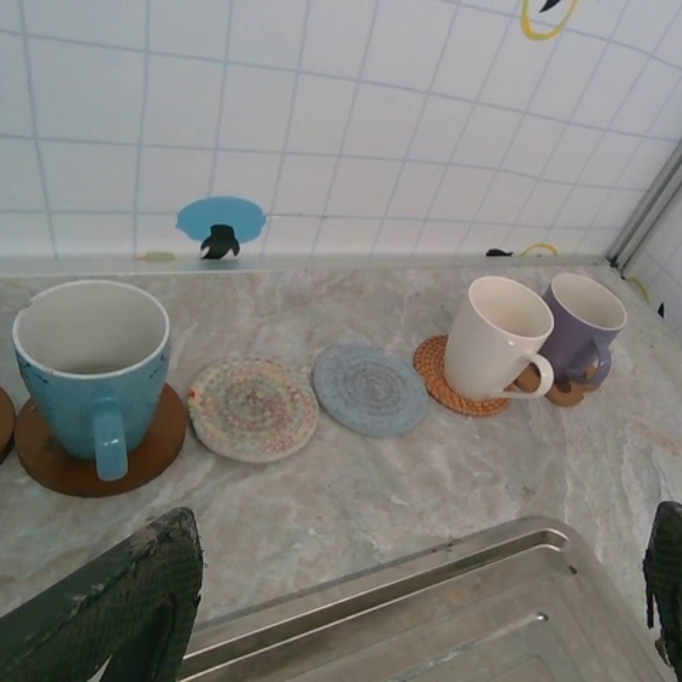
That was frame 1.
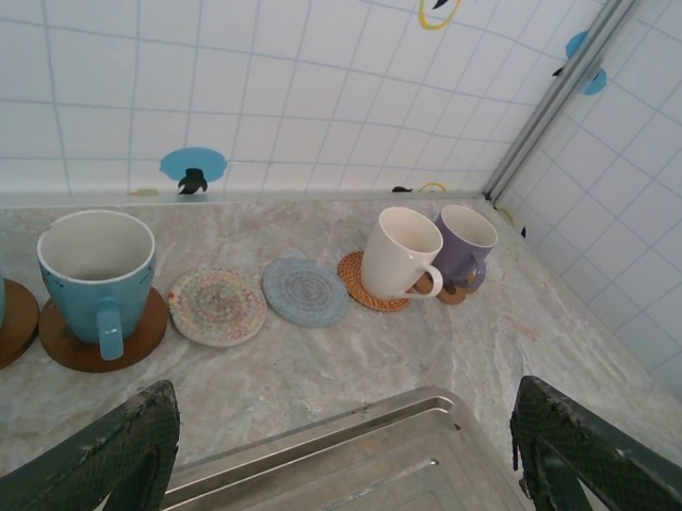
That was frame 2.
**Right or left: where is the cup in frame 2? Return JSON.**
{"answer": "left"}

